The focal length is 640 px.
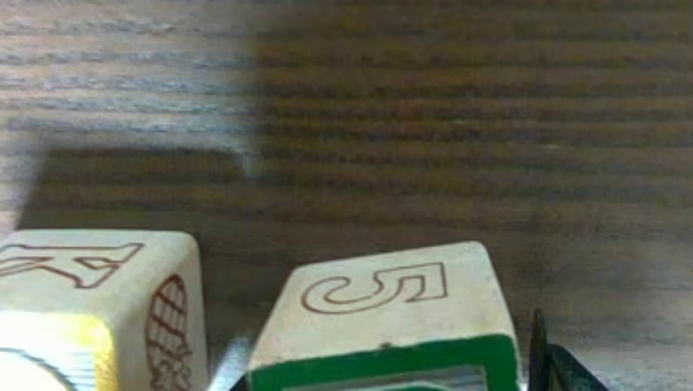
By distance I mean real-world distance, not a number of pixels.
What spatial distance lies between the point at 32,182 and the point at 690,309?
10.3cm

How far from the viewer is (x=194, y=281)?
9.8 centimetres

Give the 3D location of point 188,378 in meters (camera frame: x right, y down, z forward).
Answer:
(-0.023, 0.027, 0.096)

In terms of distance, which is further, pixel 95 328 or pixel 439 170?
pixel 439 170

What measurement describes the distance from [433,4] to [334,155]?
0.026 m

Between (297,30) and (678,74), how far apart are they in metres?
0.055

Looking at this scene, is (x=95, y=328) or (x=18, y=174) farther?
(x=18, y=174)

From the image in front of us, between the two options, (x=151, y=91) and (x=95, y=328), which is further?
(x=151, y=91)

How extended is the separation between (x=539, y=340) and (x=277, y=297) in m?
0.041

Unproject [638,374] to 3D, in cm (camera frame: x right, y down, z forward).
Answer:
(4.7, 2.9, 9.9)

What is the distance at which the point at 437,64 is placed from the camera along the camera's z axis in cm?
9.1

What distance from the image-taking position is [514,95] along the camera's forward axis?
3.57 inches

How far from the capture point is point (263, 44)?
93mm

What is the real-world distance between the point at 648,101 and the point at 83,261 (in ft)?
0.266

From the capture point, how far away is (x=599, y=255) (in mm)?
95

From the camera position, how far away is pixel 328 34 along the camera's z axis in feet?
0.300

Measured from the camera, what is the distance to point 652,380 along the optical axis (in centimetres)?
9.9

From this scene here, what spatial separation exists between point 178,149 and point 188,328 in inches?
1.04

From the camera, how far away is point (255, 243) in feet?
0.328

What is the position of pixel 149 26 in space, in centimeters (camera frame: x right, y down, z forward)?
(-2.8, -2.4, 9.4)

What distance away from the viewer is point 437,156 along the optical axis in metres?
0.094
